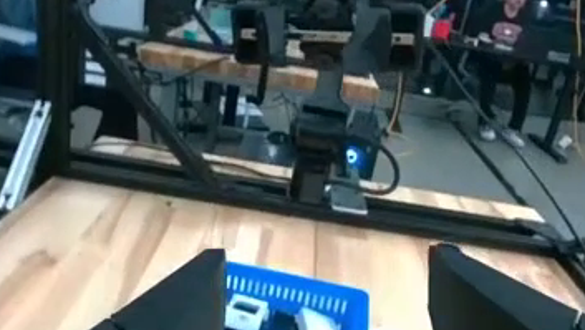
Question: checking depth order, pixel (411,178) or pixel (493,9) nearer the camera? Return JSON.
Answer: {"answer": "pixel (411,178)"}

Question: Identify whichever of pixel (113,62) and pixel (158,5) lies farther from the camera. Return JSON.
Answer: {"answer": "pixel (158,5)"}

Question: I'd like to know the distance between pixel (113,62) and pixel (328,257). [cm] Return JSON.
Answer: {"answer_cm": 37}

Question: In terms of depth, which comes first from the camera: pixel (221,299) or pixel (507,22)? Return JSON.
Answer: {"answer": "pixel (221,299)"}

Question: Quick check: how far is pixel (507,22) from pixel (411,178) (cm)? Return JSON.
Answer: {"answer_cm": 180}

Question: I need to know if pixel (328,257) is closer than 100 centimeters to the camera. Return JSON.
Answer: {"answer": true}

